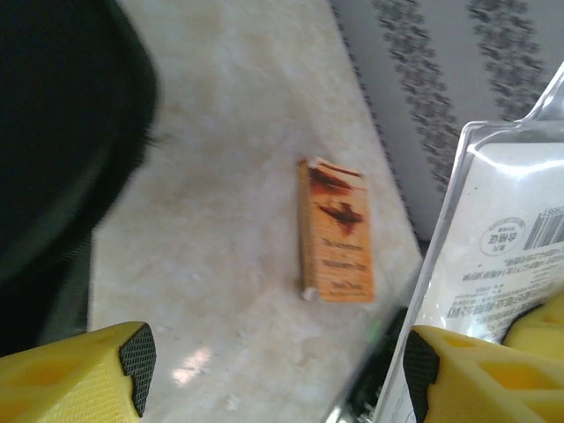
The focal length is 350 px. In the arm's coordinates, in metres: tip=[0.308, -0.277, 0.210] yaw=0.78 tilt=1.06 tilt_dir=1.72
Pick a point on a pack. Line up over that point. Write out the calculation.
Pack: at (502, 256)
Where the gripper would land: (61, 333)
Gap right in the image ≈ 0.056 m
Gap up in the image ≈ 0.025 m
Image right, in the arm's axes = (cos(yaw), sin(yaw)) = (cos(0.78), sin(0.78)) = (0.711, 0.703)
Image up, in the arm's axes = (-sin(yaw), cos(yaw)) = (-0.703, 0.711)
Move = gap right * image right + gap up * image up = 0.056 * (0.711, 0.703) + 0.025 * (-0.703, 0.711) = (0.022, 0.057) m
New position = tip + move = (0.308, -0.277) + (0.022, 0.057) = (0.330, -0.220) m
Distance to move = sqrt(0.022^2 + 0.057^2) = 0.061 m
Lined up already (within 0.02 m)? 0.061 >= 0.02, so no
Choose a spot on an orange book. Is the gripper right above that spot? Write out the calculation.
Orange book: at (339, 228)
Where the gripper would land: (61, 333)
Gap right in the image ≈ 0.275 m
Gap up in the image ≈ 0.123 m
Image right, in the arm's axes = (cos(yaw), sin(yaw)) = (cos(0.78), sin(0.78)) = (0.711, 0.703)
Image up, in the arm's axes = (-sin(yaw), cos(yaw)) = (-0.703, 0.711)
Move = gap right * image right + gap up * image up = 0.275 * (0.711, 0.703) + 0.123 * (-0.703, 0.711) = (0.109, 0.281) m
New position = tip + move = (0.308, -0.277) + (0.109, 0.281) = (0.417, 0.004) m
Distance to move = sqrt(0.109^2 + 0.281^2) = 0.301 m
Lined up (within 0.02 m)? 0.301 >= 0.02, so no
